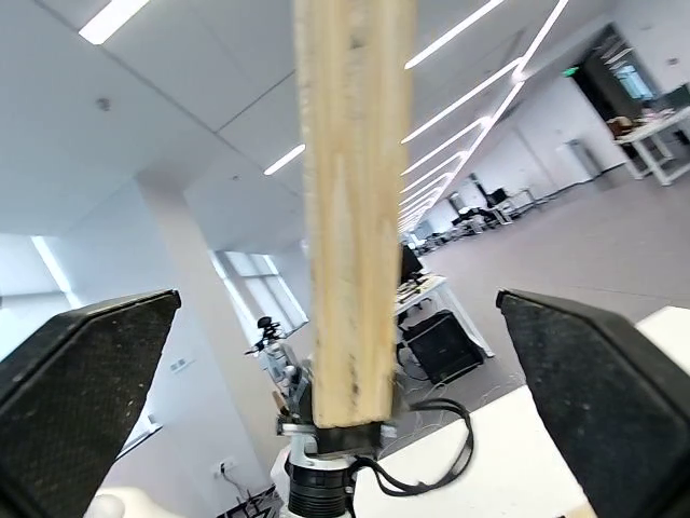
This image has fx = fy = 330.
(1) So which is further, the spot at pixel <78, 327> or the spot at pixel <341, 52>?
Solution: the spot at pixel <341, 52>
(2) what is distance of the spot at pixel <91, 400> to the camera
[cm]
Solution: about 6.4cm
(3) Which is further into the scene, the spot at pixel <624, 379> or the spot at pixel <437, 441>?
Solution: the spot at pixel <437, 441>
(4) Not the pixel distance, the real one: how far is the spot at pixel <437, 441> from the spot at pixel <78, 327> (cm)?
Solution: about 70.0cm
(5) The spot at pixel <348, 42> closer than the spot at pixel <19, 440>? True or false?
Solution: false
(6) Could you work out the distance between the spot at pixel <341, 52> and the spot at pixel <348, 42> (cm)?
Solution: about 0.4cm
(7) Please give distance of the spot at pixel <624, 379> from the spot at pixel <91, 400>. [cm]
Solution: about 9.6cm
